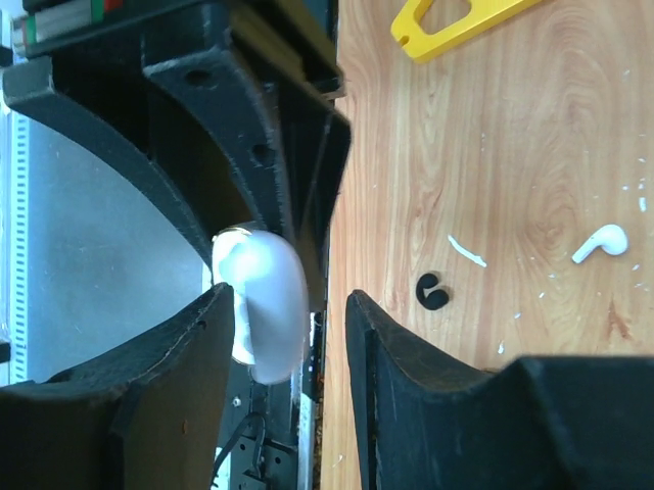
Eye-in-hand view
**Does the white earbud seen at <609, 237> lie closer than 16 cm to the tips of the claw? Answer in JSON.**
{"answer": false}

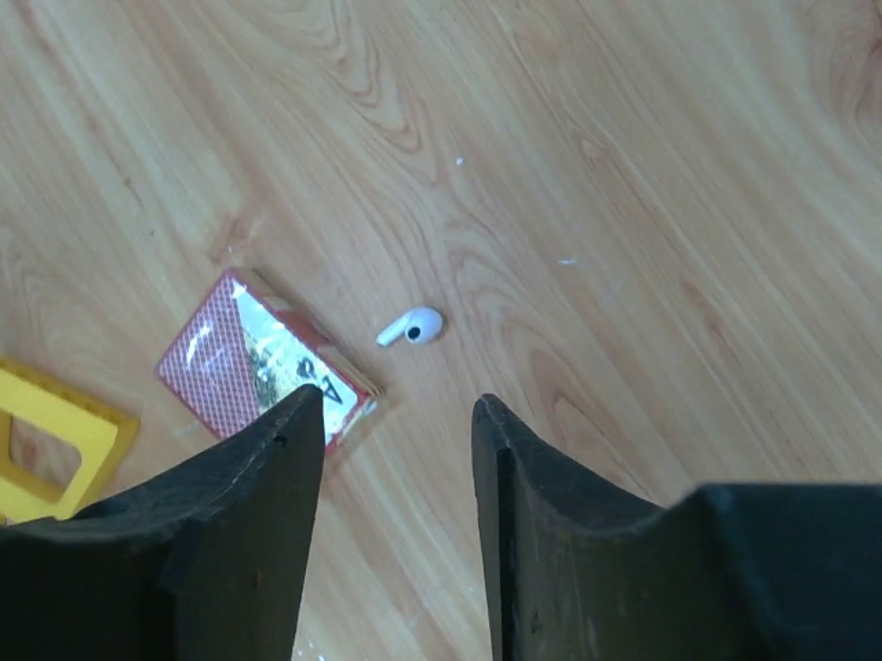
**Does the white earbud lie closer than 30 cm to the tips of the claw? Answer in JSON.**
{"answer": true}

